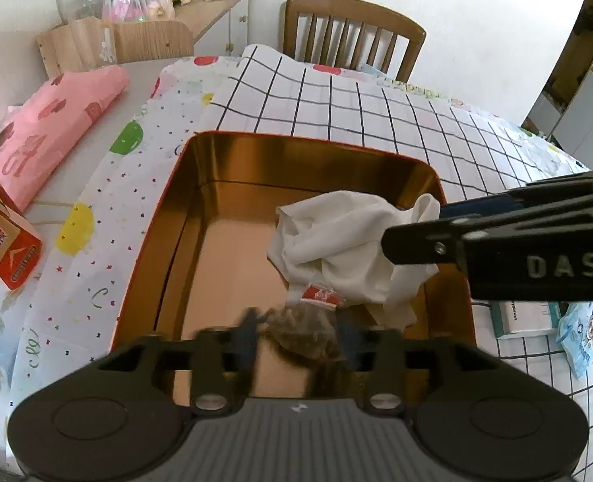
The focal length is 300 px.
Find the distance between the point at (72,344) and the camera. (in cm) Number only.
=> 16.0
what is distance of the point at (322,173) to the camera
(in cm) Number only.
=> 22.7
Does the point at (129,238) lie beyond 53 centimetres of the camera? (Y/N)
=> N
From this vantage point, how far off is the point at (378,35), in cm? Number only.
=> 77.3
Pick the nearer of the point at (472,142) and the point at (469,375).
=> point at (469,375)
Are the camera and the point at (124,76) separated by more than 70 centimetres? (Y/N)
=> N
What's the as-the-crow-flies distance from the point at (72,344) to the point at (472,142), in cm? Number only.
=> 49.3
